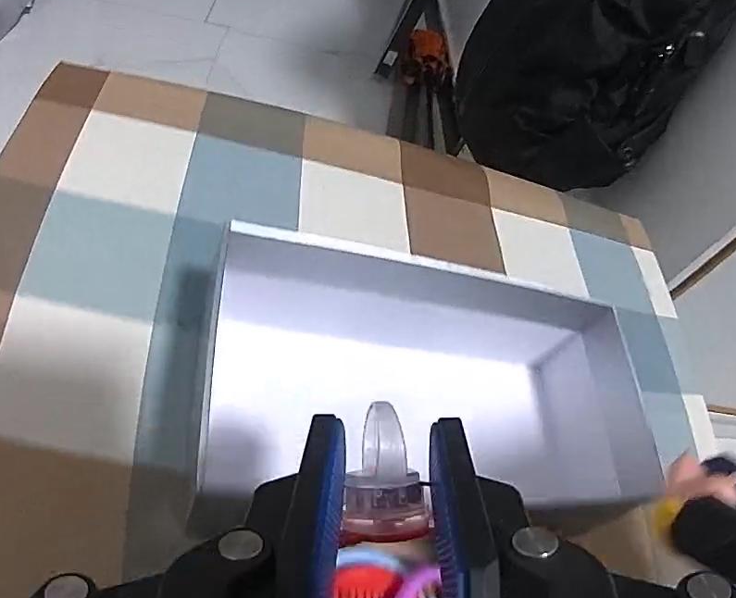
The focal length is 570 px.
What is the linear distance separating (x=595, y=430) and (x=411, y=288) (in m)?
0.11

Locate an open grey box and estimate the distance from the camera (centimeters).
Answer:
[411, 276], 23.5 centimeters

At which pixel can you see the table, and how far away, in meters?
[88,241], 0.240 meters

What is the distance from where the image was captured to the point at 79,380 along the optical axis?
20.6 cm

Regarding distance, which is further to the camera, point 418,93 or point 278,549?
point 418,93

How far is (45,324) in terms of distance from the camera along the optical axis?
0.21m

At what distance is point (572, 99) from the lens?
1.677 feet

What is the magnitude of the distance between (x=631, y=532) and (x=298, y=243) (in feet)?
0.74

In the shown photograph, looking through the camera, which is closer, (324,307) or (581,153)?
(324,307)

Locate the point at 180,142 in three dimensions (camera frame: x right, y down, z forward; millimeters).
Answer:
(-104, -86, 295)

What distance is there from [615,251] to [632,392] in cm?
18.7

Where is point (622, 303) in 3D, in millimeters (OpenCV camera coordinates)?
(174, 3, 363)

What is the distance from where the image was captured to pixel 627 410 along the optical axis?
236mm

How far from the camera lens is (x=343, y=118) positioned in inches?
41.71

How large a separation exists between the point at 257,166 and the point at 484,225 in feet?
0.48

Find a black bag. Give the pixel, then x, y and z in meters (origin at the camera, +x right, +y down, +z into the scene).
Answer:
[624, 18], at (0.229, -0.253, 0.431)

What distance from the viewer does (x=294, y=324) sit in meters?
0.26

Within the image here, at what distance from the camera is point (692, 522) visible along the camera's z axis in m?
0.12

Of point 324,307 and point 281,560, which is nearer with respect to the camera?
point 281,560

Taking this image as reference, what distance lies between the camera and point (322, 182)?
1.048ft
